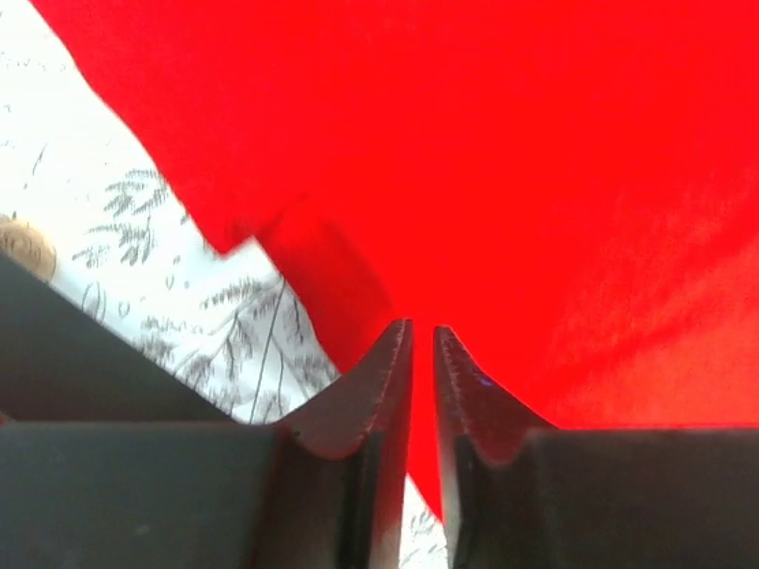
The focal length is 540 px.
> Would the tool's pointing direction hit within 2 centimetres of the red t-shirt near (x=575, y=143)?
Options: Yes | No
No
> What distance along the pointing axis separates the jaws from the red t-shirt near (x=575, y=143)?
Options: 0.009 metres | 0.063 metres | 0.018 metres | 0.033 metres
0.063 metres
